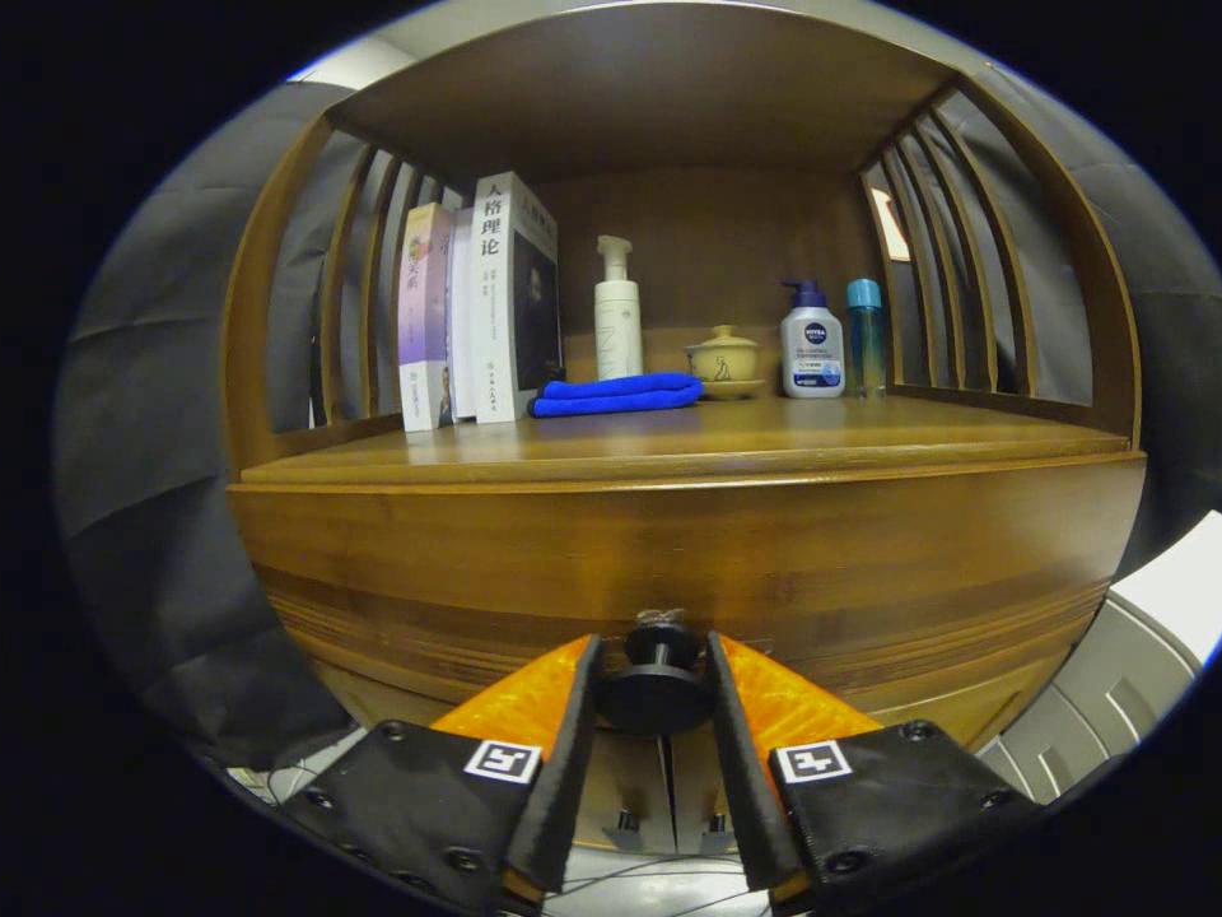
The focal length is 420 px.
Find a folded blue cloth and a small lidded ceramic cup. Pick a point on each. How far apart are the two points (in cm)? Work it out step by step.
Folded blue cloth: at (618, 394), depth ≈ 32.4 cm
Small lidded ceramic cup: at (726, 362), depth ≈ 37.9 cm
Difference across the image ≈ 10.7 cm
Depth difference = 37.9 − 32.4 = 5.5 cm
Total distance = √(difference across the image² + depth difference²) = √(10.7² + 5.5²) = 12.0 cm
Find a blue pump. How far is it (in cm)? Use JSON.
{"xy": [812, 344], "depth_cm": 37.2}
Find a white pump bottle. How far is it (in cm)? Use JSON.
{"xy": [618, 312], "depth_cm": 36.0}
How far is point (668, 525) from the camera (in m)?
0.14
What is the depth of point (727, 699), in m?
0.10
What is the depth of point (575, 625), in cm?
15.2
